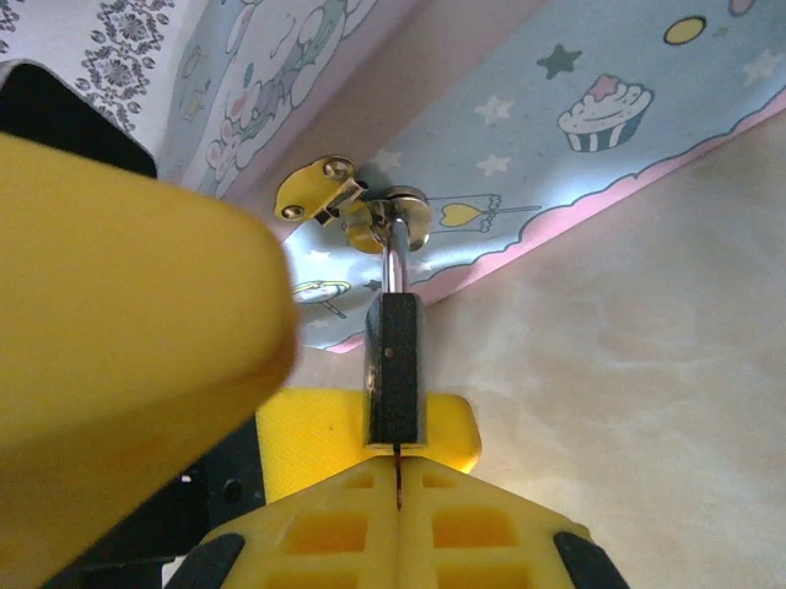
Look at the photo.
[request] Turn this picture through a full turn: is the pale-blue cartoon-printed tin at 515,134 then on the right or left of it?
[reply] right
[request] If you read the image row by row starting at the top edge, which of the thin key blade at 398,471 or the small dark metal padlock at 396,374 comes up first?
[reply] the small dark metal padlock
